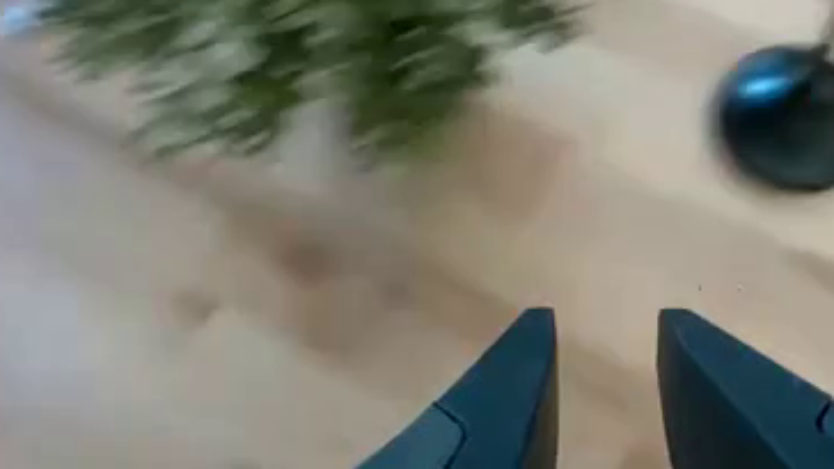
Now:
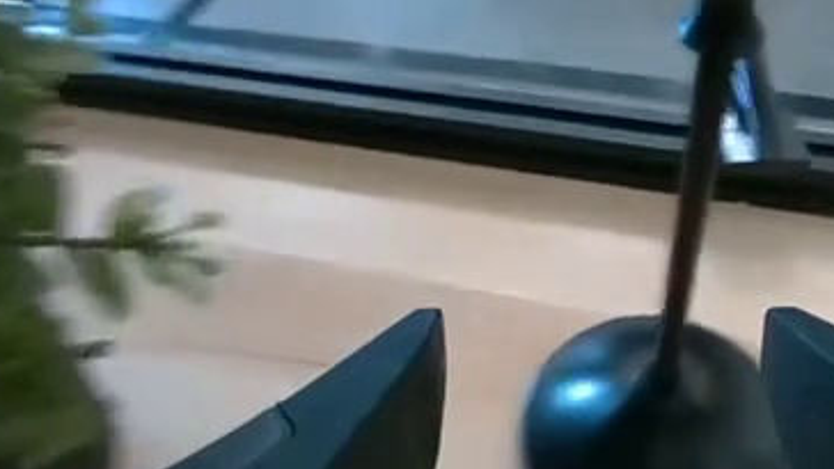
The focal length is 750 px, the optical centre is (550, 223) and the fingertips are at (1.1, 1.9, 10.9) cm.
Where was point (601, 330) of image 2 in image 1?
[782, 50]
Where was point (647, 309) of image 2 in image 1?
[812, 38]
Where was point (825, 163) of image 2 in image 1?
out of view
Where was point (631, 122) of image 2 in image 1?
out of view
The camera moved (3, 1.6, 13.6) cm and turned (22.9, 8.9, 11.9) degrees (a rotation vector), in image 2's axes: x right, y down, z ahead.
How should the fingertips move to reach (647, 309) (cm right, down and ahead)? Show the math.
In image 1: (812, 38)
Lens distortion: small, but the shift is too small to rely on once the turn is undone
Estimated depth ≈ 22.3 cm
Right of the camera = (x − centre x) × depth / focal length = (647 − 550) × 22.3 / 750 = 2.9 cm
Down from the camera = (y − centre y) × depth / focal length = (309 − 223) × 22.3 / 750 = 2.6 cm
Offset = (right, down, depth) − fingertips = (2.9, 2.6, 22.3) − (1.1, 1.9, 10.9) = (1.8, 0.7, 11.4) cm
Between the fingers? no
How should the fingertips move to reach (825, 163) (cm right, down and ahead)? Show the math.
In image 1: out of view, so can't triangulate
Estimated depth ≈ 23.9 cm
Right of the camera = (x − centre x) × depth / focal length = (825 − 550) × 23.9 / 750 = 8.8 cm
Down from the camera = (y − centre y) × depth / focal length = (163 − 223) × 23.9 / 750 = -1.9 cm
Offset = (right, down, depth) − fingertips = (8.8, -1.9, 23.9) − (1.1, 1.9, 10.9) = (7.7, -3.8, 13.0) cm
Between the fingers? no
